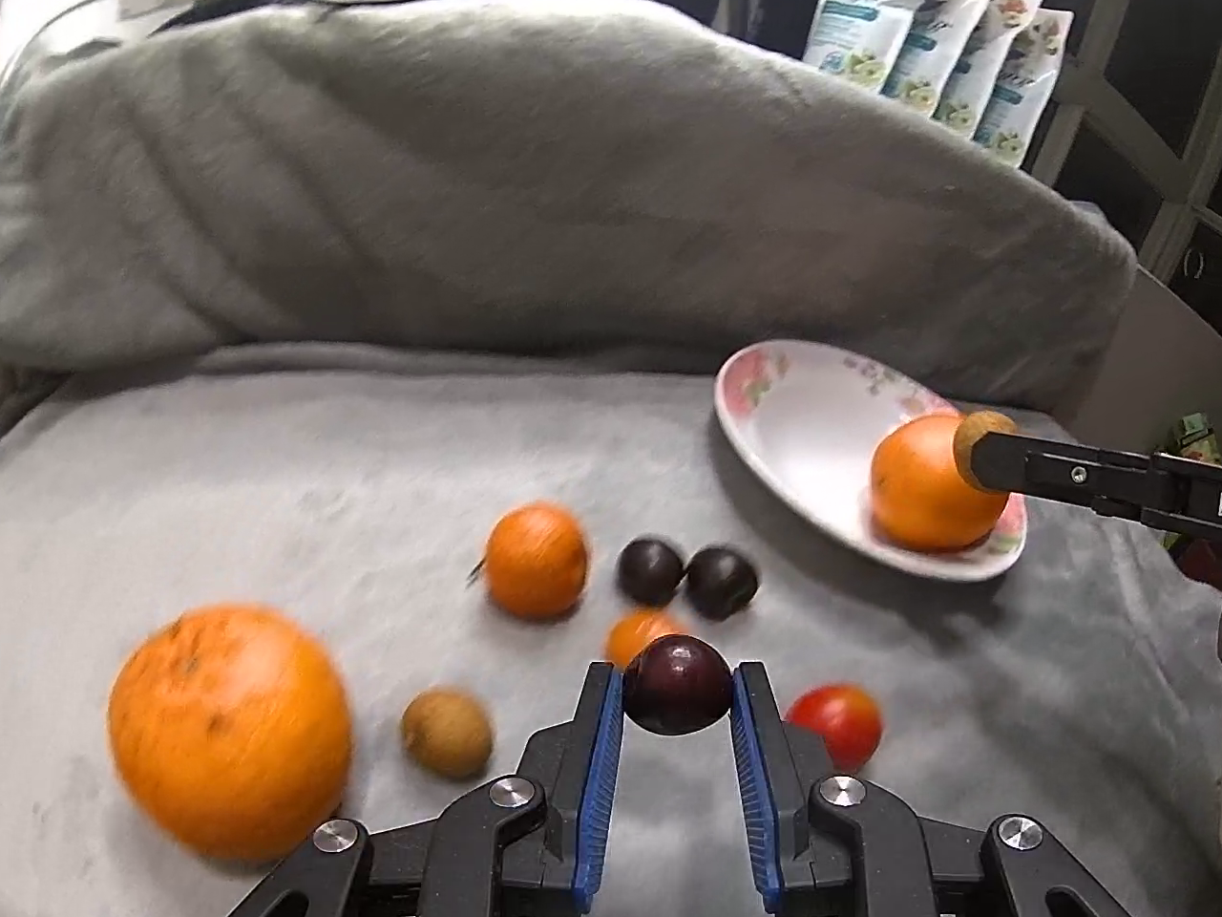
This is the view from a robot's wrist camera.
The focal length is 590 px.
Right or left? Which way must the floral plate @ [808, 413] be moved for it to appear horizontally centred in the photo?
Answer: left
Considering the location of the floral plate @ [808, 413], what displacement along the camera's left/right, up/down and forward/back would the orange @ [537, 546] need to reach it? No need to be exact.
Answer: right 0.12 metres, up 0.07 metres, forward 0.14 metres
Would carrying the floral plate @ [808, 413] to the dark plum @ [680, 680] move it farther from the camera or closer to the camera?
Answer: closer
Is the orange @ [537, 546] narrow enough to fit between fingers that open to 0.02 metres?
Answer: no
To head to the dark plum @ [680, 680], should the floral plate @ [808, 413] move down or up in the image?
Answer: down
